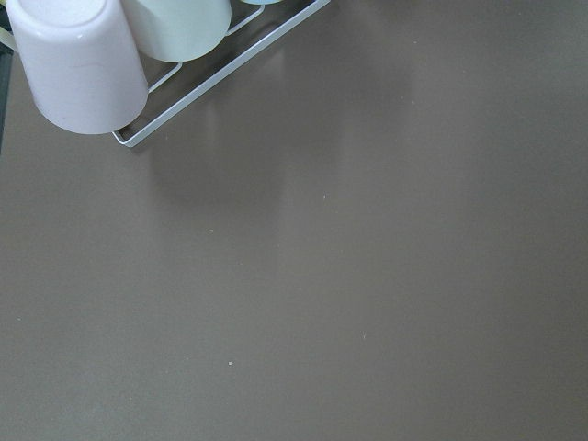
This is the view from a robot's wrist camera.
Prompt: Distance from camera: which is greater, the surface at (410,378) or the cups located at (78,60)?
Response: surface at (410,378)

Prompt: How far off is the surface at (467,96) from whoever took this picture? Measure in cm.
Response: 36.5

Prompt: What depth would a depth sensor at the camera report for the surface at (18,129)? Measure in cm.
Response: 38.9

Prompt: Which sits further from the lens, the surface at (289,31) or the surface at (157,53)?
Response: surface at (289,31)

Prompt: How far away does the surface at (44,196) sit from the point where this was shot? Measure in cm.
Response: 38.6

